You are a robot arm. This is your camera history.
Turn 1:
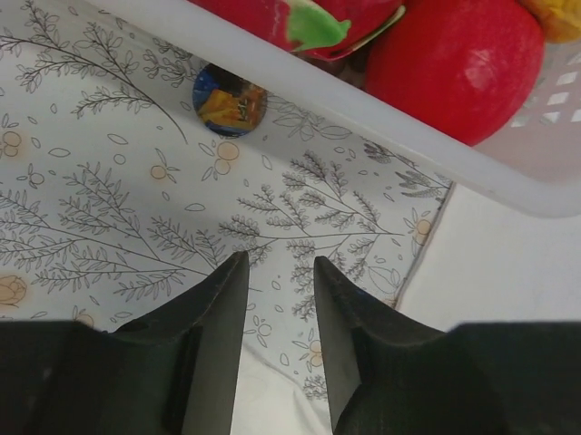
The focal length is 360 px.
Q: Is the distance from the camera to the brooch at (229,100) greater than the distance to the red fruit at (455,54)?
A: Yes
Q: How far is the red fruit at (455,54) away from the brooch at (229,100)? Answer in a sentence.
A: A straight line from the red fruit at (455,54) to the brooch at (229,100) would be 0.118 m long.
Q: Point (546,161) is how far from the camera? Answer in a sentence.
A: The depth of point (546,161) is 0.148 m.
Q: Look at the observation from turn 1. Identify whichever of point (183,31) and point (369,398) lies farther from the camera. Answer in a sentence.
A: As for point (183,31) and point (369,398), the farther away is point (183,31).
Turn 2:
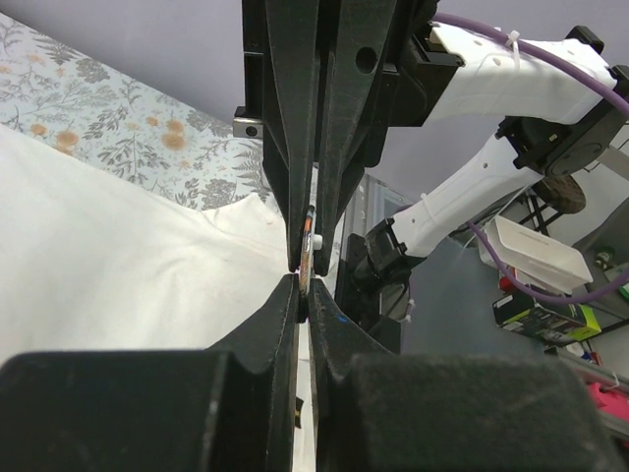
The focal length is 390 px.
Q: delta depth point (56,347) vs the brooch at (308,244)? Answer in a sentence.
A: Point (56,347) sits deeper in the scene than the brooch at (308,244), by 0.283 m.
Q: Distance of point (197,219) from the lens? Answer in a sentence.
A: The z-distance from the camera to point (197,219) is 0.595 m.
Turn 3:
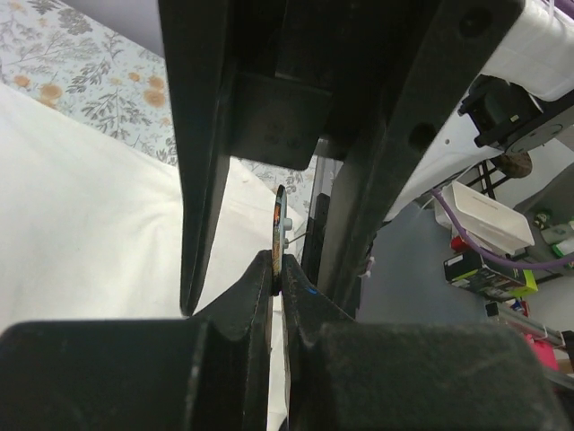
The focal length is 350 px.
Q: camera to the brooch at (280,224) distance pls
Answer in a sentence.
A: The z-distance from the camera to the brooch at (280,224) is 0.127 m.
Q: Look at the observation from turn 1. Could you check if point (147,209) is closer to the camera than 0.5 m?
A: Yes
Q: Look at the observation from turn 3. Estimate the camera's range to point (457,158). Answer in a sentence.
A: From where the picture was taken, point (457,158) is about 0.423 m away.
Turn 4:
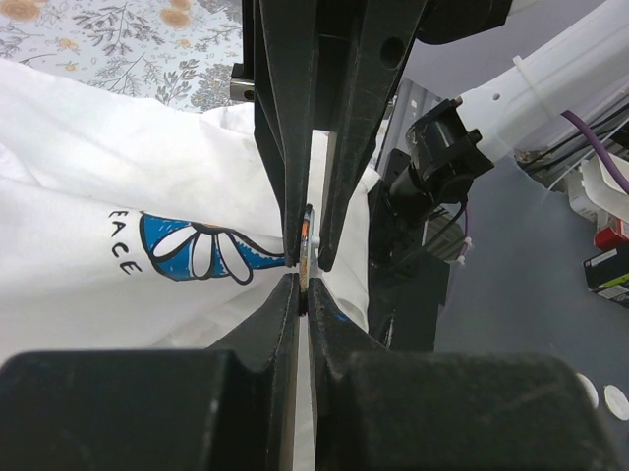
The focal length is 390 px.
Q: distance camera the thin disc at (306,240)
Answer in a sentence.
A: From the lens, the thin disc at (306,240) is about 0.141 m away.
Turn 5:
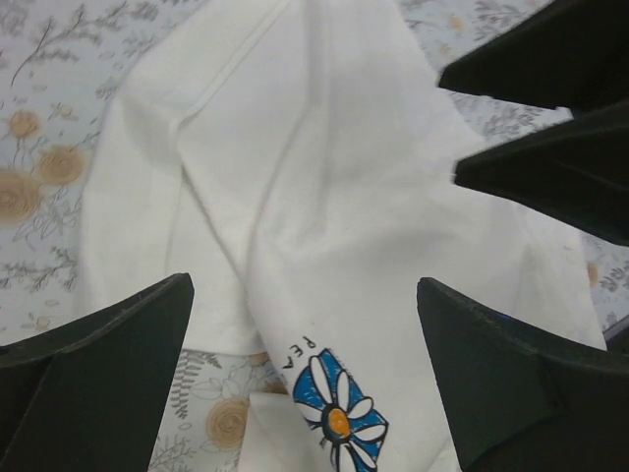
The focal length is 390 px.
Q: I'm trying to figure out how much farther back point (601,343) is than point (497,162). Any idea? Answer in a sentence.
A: From the camera, point (601,343) is more distant than point (497,162) by 0.282 m.
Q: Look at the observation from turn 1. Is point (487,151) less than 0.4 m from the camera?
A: Yes
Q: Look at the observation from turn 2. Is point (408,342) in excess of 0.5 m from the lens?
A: Yes
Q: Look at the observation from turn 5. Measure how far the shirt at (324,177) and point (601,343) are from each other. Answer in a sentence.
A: The segment joining the shirt at (324,177) and point (601,343) has a length of 0.378 m.
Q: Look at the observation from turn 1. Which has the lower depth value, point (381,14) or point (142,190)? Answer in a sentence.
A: Between point (381,14) and point (142,190), the one more in the foreground is point (381,14).
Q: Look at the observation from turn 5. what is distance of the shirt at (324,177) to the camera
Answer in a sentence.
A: The shirt at (324,177) has a depth from the camera of 0.356 m.
